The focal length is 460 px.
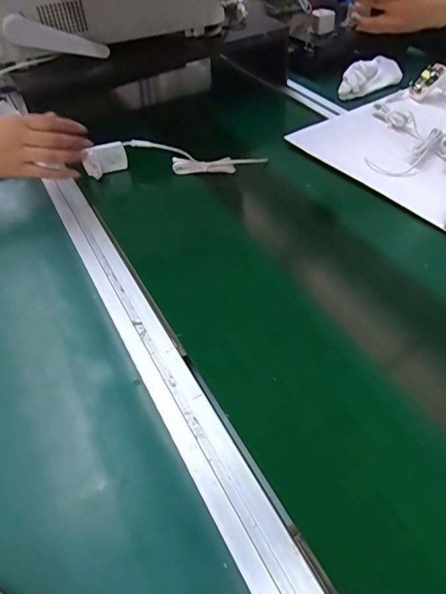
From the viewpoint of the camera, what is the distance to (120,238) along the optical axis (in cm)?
82.6

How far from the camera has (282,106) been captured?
2.908 feet

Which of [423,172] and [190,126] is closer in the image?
[423,172]

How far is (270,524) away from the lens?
1.047 ft

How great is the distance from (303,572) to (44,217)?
0.549 meters

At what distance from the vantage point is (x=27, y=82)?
0.759 metres

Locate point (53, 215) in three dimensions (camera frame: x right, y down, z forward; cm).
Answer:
(-23.8, -11.4, 64.7)

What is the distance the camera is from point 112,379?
40.8cm

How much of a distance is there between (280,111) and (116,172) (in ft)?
1.265

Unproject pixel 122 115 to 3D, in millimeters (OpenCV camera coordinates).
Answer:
(-210, -380, 962)

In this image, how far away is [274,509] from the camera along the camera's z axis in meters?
0.323

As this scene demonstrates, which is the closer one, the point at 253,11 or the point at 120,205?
the point at 120,205

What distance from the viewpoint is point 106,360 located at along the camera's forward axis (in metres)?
0.424

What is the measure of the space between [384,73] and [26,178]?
0.653m

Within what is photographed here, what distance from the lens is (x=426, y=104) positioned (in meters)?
0.788

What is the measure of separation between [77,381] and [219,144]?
2.047 ft

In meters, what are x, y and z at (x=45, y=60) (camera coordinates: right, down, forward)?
(-0.278, -0.370, 0.719)

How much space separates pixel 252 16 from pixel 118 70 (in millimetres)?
433

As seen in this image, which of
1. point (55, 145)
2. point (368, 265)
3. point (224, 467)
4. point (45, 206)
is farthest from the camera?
point (368, 265)

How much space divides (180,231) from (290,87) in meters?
0.343

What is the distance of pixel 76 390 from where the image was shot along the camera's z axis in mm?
411

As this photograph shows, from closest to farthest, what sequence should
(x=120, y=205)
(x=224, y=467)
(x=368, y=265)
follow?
1. (x=224, y=467)
2. (x=120, y=205)
3. (x=368, y=265)

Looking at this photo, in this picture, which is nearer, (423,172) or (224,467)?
(224,467)
